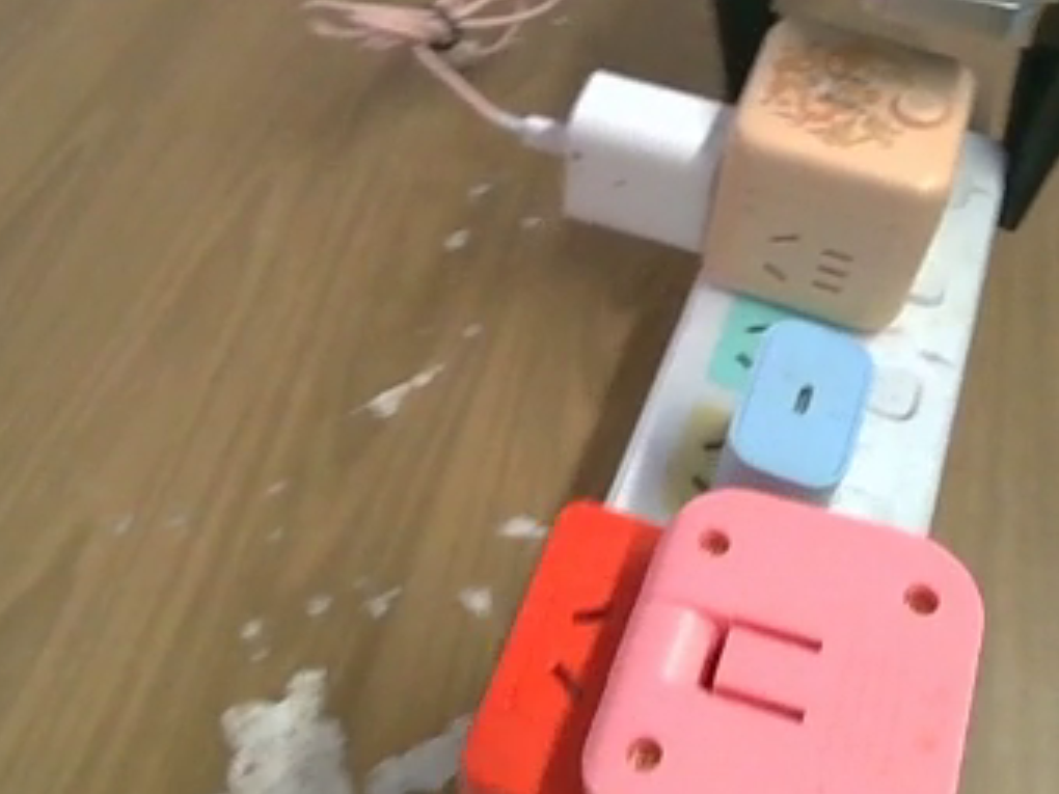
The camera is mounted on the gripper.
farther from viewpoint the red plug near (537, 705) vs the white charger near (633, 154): the white charger
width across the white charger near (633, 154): 0.045 m
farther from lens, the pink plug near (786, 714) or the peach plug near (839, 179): the peach plug
